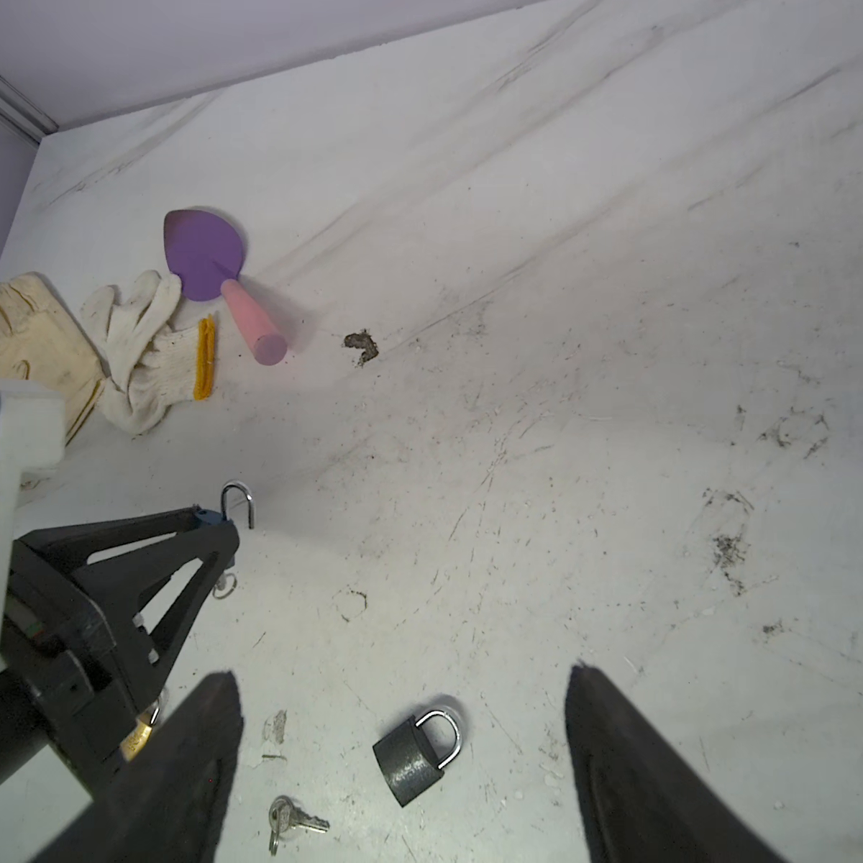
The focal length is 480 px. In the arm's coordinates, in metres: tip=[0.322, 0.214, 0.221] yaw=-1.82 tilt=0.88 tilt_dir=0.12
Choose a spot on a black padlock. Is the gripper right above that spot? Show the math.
Black padlock: pixel (413, 754)
Going straight down, the gripper lands at: (536, 631)
Offset right in the picture ≈ -0.070 m
Offset up in the picture ≈ -0.058 m
Picture right, in the arm's axes = (cos(yaw), sin(yaw)) = (cos(-1.82), sin(-1.82)) = (-0.247, -0.969)
Picture up, in the arm's axes = (-sin(yaw), cos(yaw)) = (0.969, -0.247)
Move = offset right × picture right + offset up × picture up = -0.070 × (-0.247, -0.969) + (-0.058) × (0.969, -0.247) = (-0.039, 0.082) m
Target = tip + move = (0.322, 0.214) + (-0.039, 0.082) = (0.283, 0.296) m
Distance to move = √((-0.039)² + 0.082²) = 0.091 m
Lined up (within 0.02 m)? 0.091 ≥ 0.02, so no
